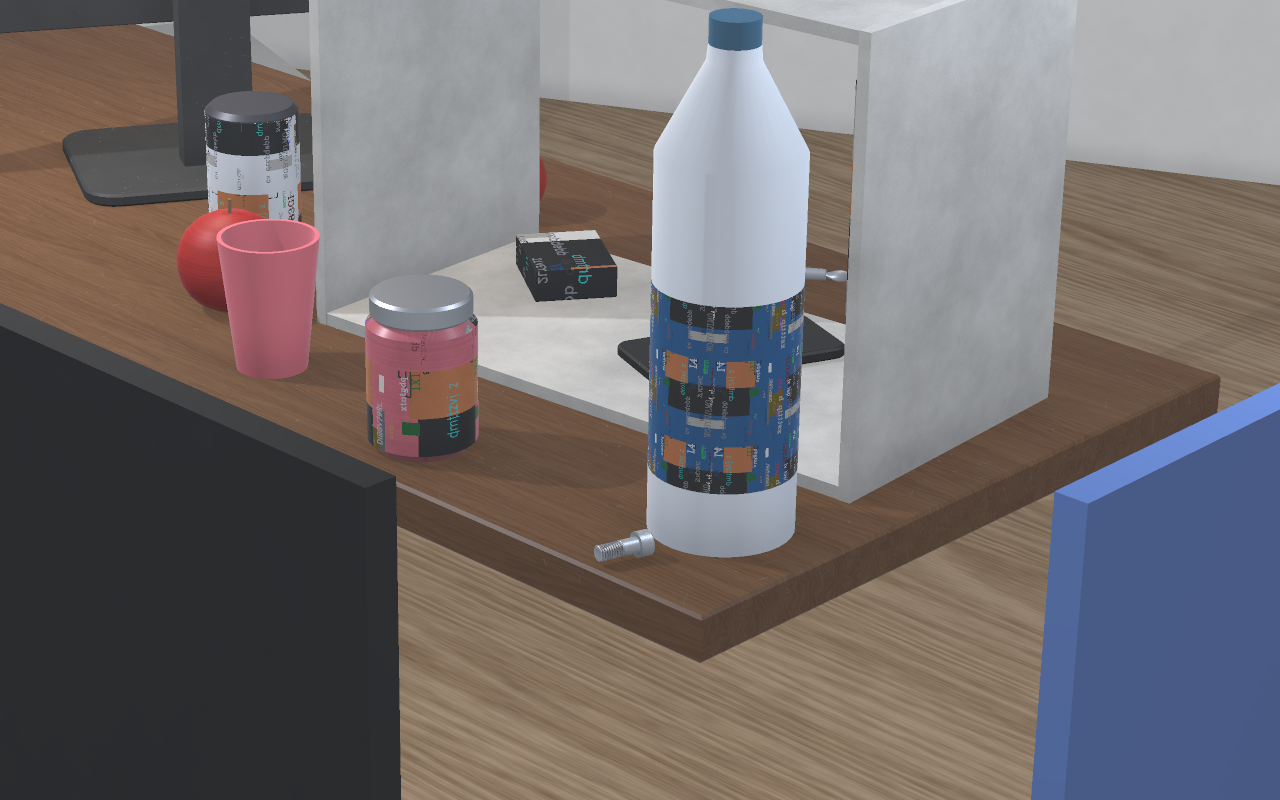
What's the as-the-crow-flies distance from pixel (466, 313) to the bolt at (627, 546)? Give it in metres. Tell me briefly.
It's about 0.20 meters.
From the camera, how far is the can at (254, 154)? Give it in metres. Tell me briefly.
About 2.13 meters.
I'd like the distance from the camera to pixel (202, 189). Give it in metres. Tell me briefly.
I'd say 2.33 meters.
Tell me the distance from the camera to pixel (559, 675). Give it in metres. Tell me briefly.
Pixel (559, 675) sits about 3.02 meters away.
How far is the box at (566, 265) from me, looking through this camera? Give it in metres. Tell me briefly.
The camera is 2.12 meters from the box at (566, 265).
Pixel (217, 682) closer than 0.9 meters to the lens? Write 1 for yes and 0 for no.
0
Can you measure pixel (559, 675) to pixel (633, 370)? Give it in metres. Tell me briefly.
1.06 meters
I want to know how far pixel (245, 263) is from the camera. Give it in metres. Tell me briefly.
About 1.96 meters from the camera.
